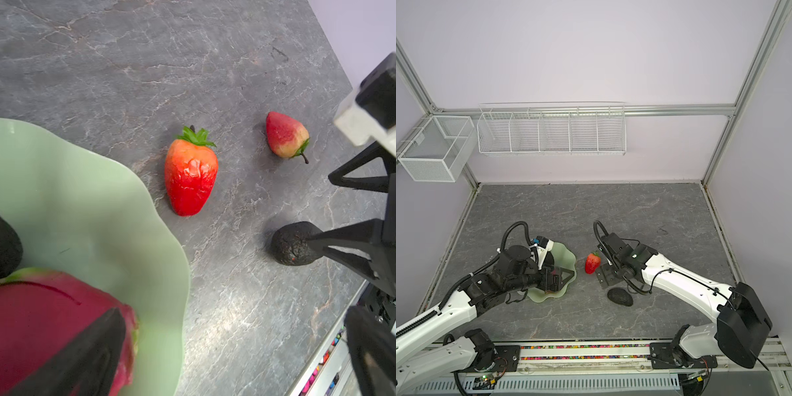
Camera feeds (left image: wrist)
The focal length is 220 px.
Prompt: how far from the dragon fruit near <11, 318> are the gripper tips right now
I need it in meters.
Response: 0.106 m.

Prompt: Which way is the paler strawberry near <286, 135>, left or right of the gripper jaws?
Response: Right.

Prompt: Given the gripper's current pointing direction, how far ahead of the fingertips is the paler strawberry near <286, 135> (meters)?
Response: 0.252 m.

